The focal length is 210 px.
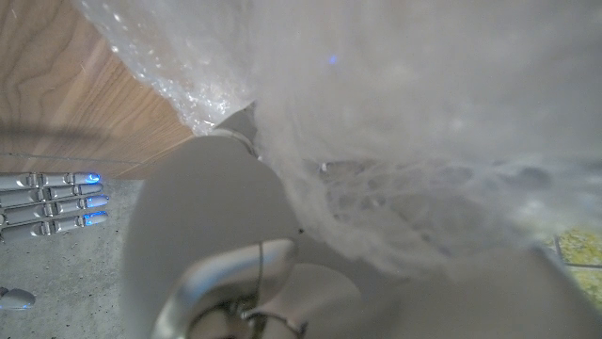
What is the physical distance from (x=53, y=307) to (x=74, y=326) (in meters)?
0.07

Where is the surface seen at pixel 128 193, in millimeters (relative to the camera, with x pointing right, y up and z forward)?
(-558, -56, 695)

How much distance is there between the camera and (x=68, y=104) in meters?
0.26

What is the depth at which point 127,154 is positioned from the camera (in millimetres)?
467

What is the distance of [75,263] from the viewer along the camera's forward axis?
570 millimetres

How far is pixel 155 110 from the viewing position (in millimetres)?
302

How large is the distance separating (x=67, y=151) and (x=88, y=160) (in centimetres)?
7.6

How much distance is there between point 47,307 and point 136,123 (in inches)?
21.73

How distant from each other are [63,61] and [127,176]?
564 mm

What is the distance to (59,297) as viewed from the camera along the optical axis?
21.11 inches

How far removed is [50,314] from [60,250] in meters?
0.14

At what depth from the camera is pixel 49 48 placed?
0.18 meters

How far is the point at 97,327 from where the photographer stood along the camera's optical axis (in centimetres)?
58.1

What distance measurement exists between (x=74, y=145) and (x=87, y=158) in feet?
0.31

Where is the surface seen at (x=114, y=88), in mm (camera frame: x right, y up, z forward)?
(-212, 92, 244)

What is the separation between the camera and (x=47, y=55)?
18.6 centimetres

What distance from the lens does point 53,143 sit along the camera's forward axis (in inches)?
14.09

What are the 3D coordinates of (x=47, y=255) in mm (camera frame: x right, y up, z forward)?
(-632, -188, 532)
